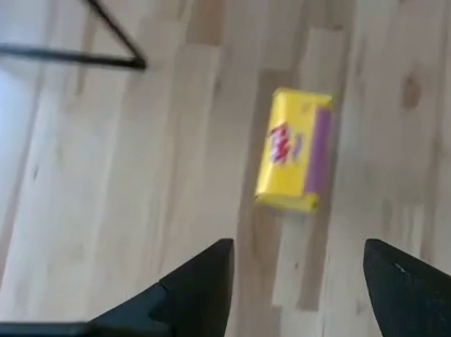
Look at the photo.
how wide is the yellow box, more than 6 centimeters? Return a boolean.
False
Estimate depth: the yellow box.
It's about 21.1 centimeters away.
